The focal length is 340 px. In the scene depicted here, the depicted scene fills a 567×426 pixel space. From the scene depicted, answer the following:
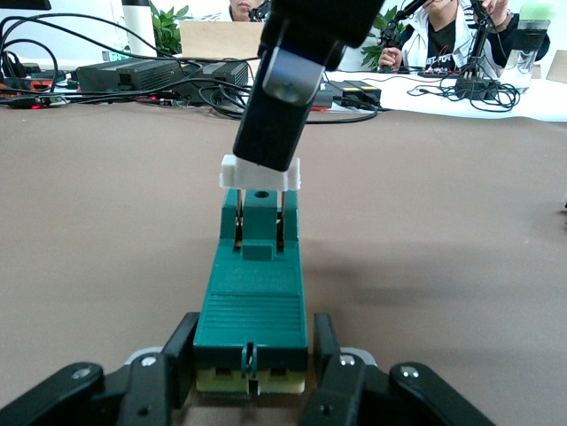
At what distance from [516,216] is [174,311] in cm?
27.6

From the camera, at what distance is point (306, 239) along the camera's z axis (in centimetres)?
24.7

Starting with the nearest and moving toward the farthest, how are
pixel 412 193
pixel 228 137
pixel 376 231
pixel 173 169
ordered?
pixel 376 231, pixel 412 193, pixel 173 169, pixel 228 137

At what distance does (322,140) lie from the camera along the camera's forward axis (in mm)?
453

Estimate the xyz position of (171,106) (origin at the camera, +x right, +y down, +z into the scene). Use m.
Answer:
(-0.203, -0.195, 0.606)

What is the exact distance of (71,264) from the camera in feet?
0.703

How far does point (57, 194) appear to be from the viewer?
0.297 metres

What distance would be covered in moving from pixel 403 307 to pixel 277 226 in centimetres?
8.2

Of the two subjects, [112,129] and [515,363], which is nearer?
[515,363]

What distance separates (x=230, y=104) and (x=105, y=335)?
0.482m

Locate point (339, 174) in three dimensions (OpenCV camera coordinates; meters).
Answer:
(0.055, -0.044, 0.355)

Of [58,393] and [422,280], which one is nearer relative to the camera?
[58,393]

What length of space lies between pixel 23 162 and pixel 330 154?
33.3cm

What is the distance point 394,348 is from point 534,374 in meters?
0.061

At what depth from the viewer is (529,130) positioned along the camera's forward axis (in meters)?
0.530

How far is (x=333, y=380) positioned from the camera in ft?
0.340

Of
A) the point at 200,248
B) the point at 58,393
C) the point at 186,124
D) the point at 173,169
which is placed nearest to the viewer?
the point at 58,393

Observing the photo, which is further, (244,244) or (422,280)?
(422,280)

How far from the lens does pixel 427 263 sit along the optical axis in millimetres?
224

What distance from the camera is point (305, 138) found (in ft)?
1.517

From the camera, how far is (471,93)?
0.792 meters

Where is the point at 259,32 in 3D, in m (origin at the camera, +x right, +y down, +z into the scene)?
(-0.076, -0.519, 0.963)

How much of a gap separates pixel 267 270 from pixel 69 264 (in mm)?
137
